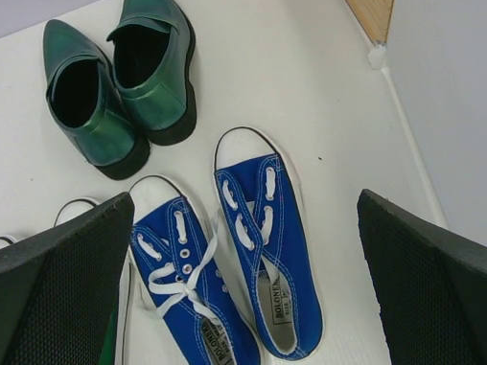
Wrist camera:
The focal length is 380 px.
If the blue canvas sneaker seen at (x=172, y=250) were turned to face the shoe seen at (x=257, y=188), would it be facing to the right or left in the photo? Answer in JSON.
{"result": "right"}
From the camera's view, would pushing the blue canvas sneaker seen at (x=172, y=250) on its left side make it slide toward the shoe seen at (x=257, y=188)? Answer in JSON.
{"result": "yes"}
